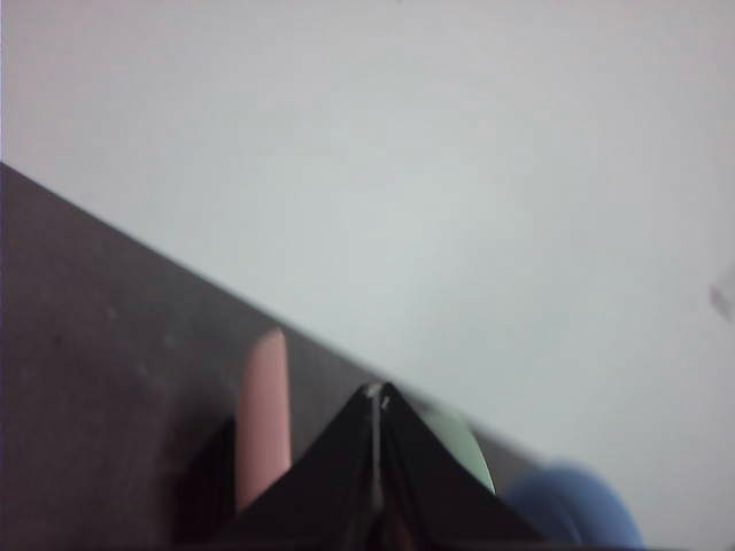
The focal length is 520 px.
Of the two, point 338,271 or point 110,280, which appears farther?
point 338,271

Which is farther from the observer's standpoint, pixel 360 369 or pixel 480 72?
pixel 360 369

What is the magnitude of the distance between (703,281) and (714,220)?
0.112 m

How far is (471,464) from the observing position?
318 millimetres

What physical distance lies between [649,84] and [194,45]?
2.016 feet

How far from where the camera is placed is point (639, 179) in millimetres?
801

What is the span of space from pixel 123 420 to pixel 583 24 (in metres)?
0.713

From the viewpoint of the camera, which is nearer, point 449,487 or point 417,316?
point 449,487

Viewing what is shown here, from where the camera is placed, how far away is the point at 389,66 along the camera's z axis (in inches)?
26.44

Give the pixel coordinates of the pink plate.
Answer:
(264, 425)

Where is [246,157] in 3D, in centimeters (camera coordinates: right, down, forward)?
(-17.1, -15.6, 68.8)

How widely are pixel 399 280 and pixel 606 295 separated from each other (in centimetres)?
36.1

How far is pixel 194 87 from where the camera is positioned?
64.3cm

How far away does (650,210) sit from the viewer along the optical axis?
2.716ft

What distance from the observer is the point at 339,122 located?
2.262ft

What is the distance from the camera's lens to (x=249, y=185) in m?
0.703

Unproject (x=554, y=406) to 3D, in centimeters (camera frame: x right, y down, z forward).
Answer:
(32.8, 24.1, 96.5)

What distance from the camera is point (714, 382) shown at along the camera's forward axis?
1019 millimetres
